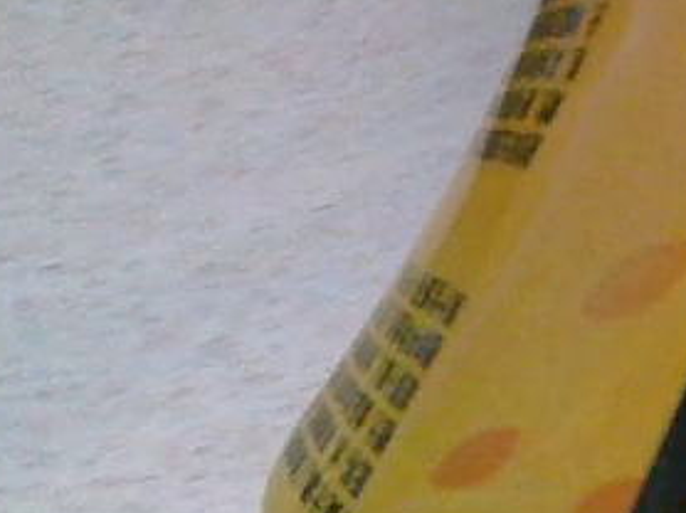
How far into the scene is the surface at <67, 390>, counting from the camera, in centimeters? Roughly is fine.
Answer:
37 centimeters
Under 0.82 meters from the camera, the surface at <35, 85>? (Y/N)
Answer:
Y
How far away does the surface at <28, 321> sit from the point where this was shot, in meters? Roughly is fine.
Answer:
0.39 meters
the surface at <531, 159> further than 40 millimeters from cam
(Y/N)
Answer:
Y
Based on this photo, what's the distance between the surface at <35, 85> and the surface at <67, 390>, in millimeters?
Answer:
147 millimeters
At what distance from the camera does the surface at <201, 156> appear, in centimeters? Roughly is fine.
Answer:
43 centimeters
